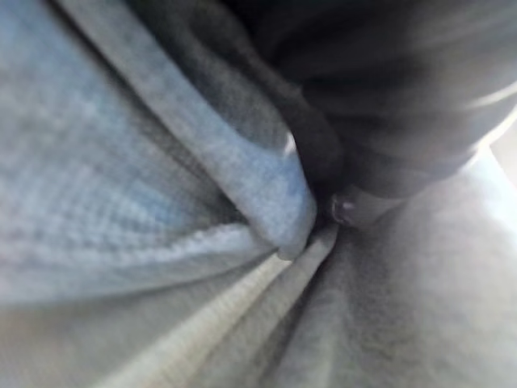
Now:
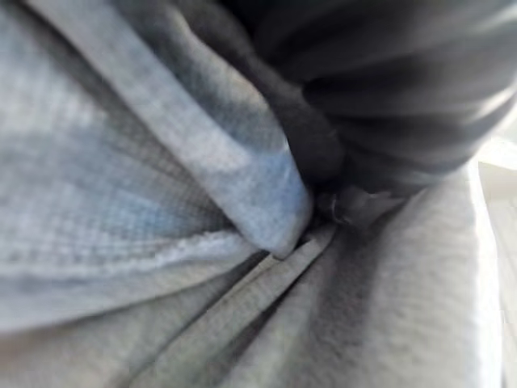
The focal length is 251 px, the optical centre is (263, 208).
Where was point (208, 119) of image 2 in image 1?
moved
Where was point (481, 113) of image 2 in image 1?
moved
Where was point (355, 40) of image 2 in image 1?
on the gripper
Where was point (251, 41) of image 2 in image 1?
on the gripper
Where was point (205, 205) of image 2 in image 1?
moved
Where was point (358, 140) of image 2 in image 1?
on the gripper
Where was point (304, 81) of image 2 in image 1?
on the gripper
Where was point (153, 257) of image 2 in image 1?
moved
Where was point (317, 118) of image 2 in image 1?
on the gripper
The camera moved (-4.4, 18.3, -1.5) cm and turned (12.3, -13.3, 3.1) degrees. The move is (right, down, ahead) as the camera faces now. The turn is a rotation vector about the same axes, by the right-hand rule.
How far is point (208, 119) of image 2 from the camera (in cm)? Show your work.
Match in image 1: it moved, so can't triangulate
Estimated depth ~ 6.0 cm
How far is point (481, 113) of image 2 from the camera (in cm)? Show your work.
Match in image 1: it moved, so can't triangulate
Estimated depth ~ 5.3 cm
